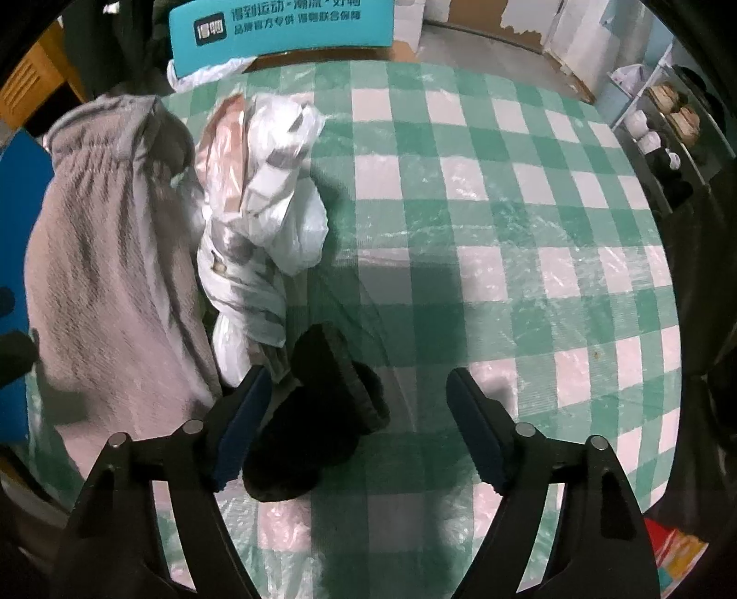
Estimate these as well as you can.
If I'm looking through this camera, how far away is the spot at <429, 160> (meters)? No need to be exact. 0.17 meters
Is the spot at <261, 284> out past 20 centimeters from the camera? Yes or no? no
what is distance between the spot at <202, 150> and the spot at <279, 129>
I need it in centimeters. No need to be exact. 4 centimeters
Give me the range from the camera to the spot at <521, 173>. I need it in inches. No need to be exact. 7 inches
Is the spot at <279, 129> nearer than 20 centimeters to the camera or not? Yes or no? yes
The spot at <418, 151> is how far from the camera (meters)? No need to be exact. 0.18 meters
